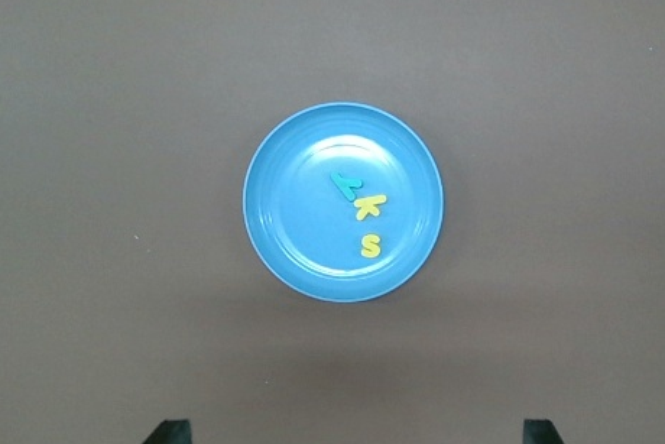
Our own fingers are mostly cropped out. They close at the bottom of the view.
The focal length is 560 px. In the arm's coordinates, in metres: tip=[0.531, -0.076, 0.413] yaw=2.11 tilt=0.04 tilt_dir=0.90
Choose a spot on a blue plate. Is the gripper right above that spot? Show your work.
Blue plate: at (343, 203)
Going straight down, the gripper lands at: (378, 229)
Error right in the picture ≈ -0.036 m
Error up in the picture ≈ 0.028 m
Picture right, in the arm's axes = (cos(yaw), sin(yaw)) = (cos(2.11), sin(2.11)) = (-0.513, 0.858)
Picture up, in the arm's axes = (-sin(yaw), cos(yaw)) = (-0.858, -0.513)
Move = error right × picture right + error up × picture up = -0.036 × (-0.513, 0.858) + 0.028 × (-0.858, -0.513) = (-0.006, -0.045) m
New position = tip + move = (0.531, -0.076) + (-0.006, -0.045) = (0.525, -0.121) m
Length of the move = √((-0.006)² + (-0.045)²) = 0.045 m
Lined up (within 0.02 m)? 0.045 ≥ 0.02, so no
